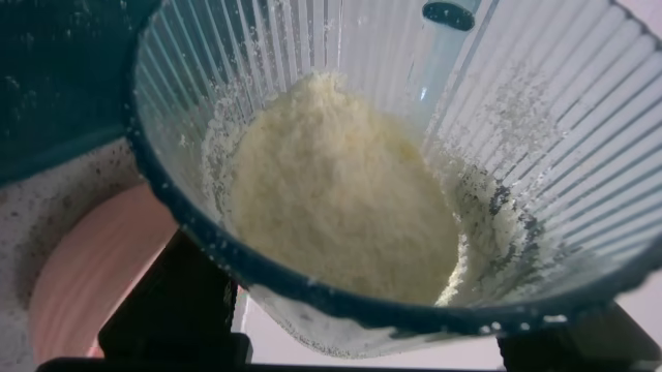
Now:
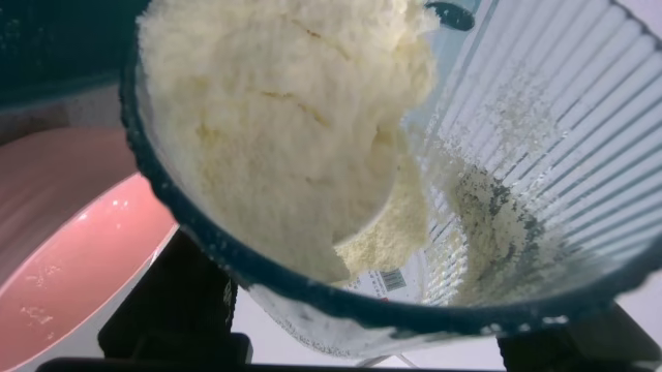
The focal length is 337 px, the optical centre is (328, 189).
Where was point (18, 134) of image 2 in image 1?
[98, 200]
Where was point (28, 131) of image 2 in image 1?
[106, 196]
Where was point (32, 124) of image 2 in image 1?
[108, 189]
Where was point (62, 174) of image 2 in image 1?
[132, 229]
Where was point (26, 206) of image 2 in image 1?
[105, 264]
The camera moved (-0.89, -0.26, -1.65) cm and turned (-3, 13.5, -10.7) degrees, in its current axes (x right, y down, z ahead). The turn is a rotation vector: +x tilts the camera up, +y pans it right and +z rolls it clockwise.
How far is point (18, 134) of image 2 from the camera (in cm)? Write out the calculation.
In image 1: (98, 200)
Lens distortion: small
With the camera's turn undone = (98, 200) rotated by (3, -13.5, 10.7) degrees = (-40, 121)
Shift in x = -40 - 18 = -58 px
Pixels from centre = -40 - 328 = -368 px
Depth = (focal length * move right - pixels from centre * move ahead) / shift = (337 * (-0.89) - (-368) * (-1.65)) / (-58) = (-299.93 - 607.2) / (-58) = -907.13 / (-58) = 15.6 cm
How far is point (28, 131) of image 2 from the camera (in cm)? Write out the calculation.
In image 1: (106, 196)
Lens distortion: small
With the camera's turn undone = (106, 196) rotated by (3, -13.5, 10.7) degrees = (-27, 119)
Shift in x = -27 - 28 = -55 px
Pixels from centre = -27 - 328 = -355 px
Depth = (focal length * move right - pixels from centre * move ahead) / shift = (337 * (-0.89) - (-355) * (-1.65)) / (-55) = (-299.93 - 585.75) / (-55) = -885.68 / (-55) = 16.1 cm
